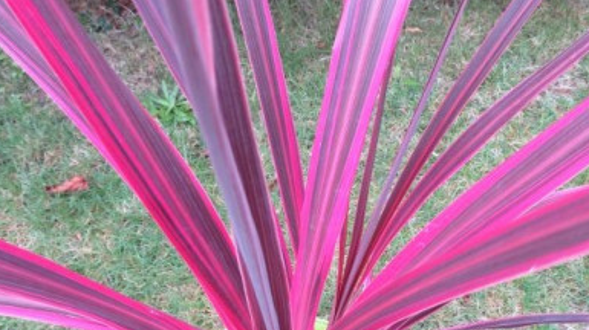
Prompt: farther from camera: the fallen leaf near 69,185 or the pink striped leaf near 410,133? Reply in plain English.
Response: From the camera's viewpoint, the farther of the fallen leaf near 69,185 and the pink striped leaf near 410,133 is the fallen leaf.

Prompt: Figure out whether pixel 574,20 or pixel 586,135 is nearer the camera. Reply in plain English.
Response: In the depth comparison of pixel 586,135 and pixel 574,20, the closer one is pixel 586,135.

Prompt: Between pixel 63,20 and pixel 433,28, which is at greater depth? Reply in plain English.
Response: Out of pixel 63,20 and pixel 433,28, the one further from the camera is pixel 433,28.

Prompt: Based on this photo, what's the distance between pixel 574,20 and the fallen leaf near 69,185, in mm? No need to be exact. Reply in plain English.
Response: The vector from pixel 574,20 to the fallen leaf near 69,185 has a length of 883 mm.

